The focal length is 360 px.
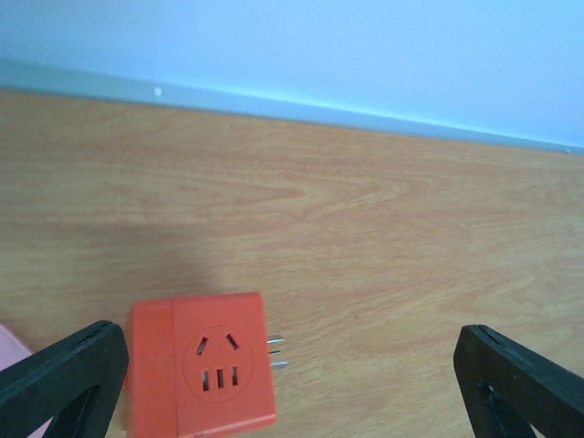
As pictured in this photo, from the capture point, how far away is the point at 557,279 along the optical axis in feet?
1.291

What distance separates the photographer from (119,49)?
235 mm

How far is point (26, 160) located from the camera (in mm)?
207

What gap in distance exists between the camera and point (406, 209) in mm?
330

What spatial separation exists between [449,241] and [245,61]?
243 millimetres

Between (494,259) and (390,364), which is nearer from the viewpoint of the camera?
(390,364)

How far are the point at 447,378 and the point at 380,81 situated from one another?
252 mm

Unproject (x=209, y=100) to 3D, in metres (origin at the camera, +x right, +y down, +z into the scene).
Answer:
(-0.064, -0.092, 0.285)

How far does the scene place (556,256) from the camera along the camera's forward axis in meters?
0.410

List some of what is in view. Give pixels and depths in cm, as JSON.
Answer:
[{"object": "red adapter", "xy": [201, 374], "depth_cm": 14.9}]

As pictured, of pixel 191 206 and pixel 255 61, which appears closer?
pixel 191 206

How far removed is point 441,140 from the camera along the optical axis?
0.398m

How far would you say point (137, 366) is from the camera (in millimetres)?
142

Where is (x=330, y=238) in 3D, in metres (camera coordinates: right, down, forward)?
(0.033, 0.017, 0.280)

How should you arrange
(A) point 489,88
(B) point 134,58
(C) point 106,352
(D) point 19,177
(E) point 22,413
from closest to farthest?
(E) point 22,413 → (C) point 106,352 → (D) point 19,177 → (B) point 134,58 → (A) point 489,88

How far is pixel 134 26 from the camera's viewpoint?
8.67 inches

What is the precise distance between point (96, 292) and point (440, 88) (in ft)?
1.095

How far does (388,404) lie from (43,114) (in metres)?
0.297
